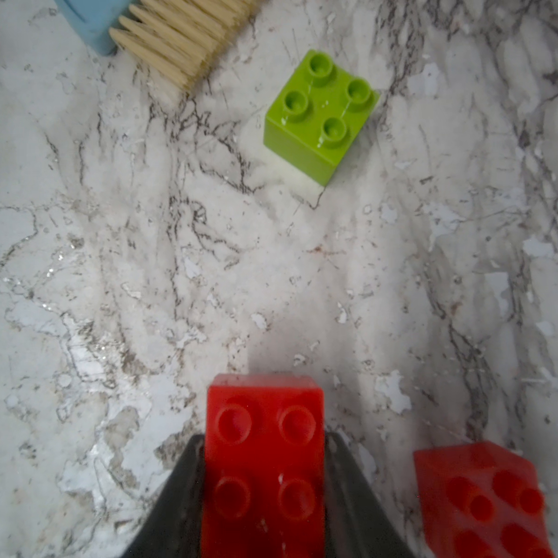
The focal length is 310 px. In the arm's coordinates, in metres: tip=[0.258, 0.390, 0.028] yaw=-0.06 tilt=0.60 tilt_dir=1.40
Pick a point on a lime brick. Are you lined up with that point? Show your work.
Lime brick: at (319, 105)
Going straight down, the gripper lands at: (258, 455)
Error right in the picture ≈ 0.021 m
Error up in the picture ≈ 0.111 m
Picture right, in the arm's axes = (cos(yaw), sin(yaw)) = (cos(-0.06), sin(-0.06)) = (0.998, -0.060)
Picture up, in the arm's axes = (-sin(yaw), cos(yaw)) = (0.060, 0.998)
Move = error right * picture right + error up * picture up = 0.021 * (0.998, -0.060) + 0.111 * (0.060, 0.998) = (0.028, 0.110) m
New position = tip + move = (0.258, 0.390) + (0.028, 0.110) = (0.286, 0.500) m
Length of the move = sqrt(0.028^2 + 0.110^2) = 0.114 m
Lined up (within 0.02 m)? 0.114 >= 0.02, so no
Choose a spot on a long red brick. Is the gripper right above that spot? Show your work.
Long red brick: at (264, 435)
Going straight down, the gripper lands at: (258, 455)
Error right in the picture ≈ 0.000 m
Error up in the picture ≈ 0.009 m
Picture right, in the arm's axes = (cos(yaw), sin(yaw)) = (cos(-0.06), sin(-0.06)) = (0.998, -0.060)
Picture up, in the arm's axes = (-sin(yaw), cos(yaw)) = (0.060, 0.998)
Move = error right * picture right + error up * picture up = 0.000 * (0.998, -0.060) + 0.009 * (0.060, 0.998) = (0.001, 0.009) m
New position = tip + move = (0.258, 0.390) + (0.001, 0.009) = (0.259, 0.399) m
Length of the move = sqrt(0.001^2 + 0.009^2) = 0.009 m
Lined up (within 0.02 m)? 0.009 < 0.02, so yes
